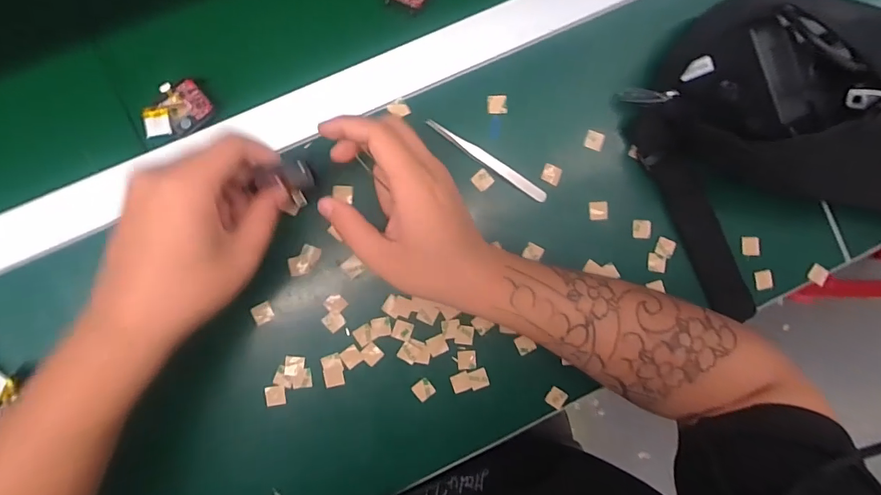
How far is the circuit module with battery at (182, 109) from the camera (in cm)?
34.9
